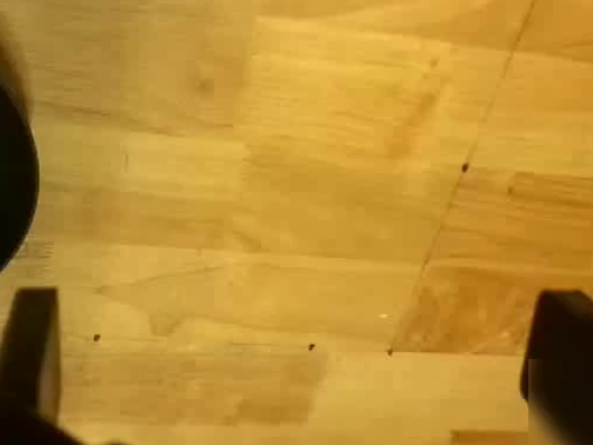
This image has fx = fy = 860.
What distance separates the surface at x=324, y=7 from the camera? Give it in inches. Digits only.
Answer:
20.0
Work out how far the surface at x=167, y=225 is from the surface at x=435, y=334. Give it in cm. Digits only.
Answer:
23.0
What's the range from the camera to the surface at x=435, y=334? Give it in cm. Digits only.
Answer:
65.8
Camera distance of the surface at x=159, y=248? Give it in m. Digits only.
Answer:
0.549
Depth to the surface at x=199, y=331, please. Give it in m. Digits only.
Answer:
0.590
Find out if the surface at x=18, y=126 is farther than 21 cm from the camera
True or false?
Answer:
true
